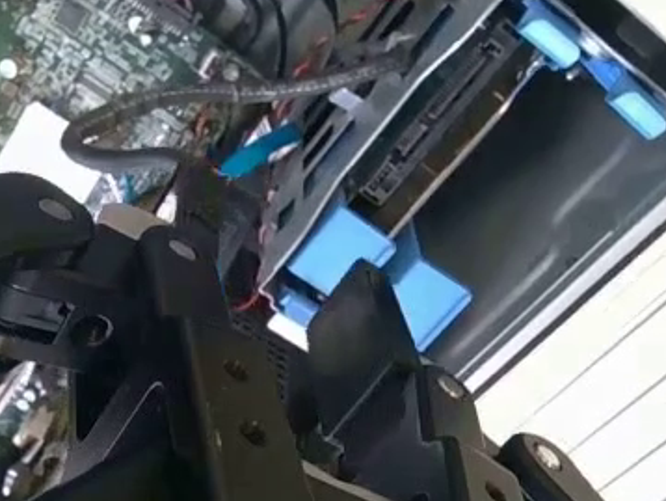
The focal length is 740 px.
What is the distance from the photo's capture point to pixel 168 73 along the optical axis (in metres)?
0.33

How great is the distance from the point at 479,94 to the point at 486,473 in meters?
0.13

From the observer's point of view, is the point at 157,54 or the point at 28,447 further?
the point at 28,447

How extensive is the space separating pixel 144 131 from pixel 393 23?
0.14 metres

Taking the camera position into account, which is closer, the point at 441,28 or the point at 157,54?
the point at 441,28

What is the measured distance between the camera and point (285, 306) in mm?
228

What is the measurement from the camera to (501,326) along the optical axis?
0.24 metres

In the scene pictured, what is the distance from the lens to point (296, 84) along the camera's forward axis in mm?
219

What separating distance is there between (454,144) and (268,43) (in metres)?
0.15

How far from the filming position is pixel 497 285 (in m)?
0.25

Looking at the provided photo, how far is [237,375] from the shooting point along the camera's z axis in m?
0.09

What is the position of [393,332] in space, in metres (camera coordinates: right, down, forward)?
(0.011, 0.015, 0.133)

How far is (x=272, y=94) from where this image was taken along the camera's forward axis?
0.22 metres

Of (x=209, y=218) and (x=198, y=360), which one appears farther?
(x=209, y=218)

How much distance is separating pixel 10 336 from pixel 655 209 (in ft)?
0.57

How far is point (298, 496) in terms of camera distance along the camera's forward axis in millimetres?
75

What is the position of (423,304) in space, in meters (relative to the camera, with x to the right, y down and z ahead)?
(0.027, 0.017, 0.231)
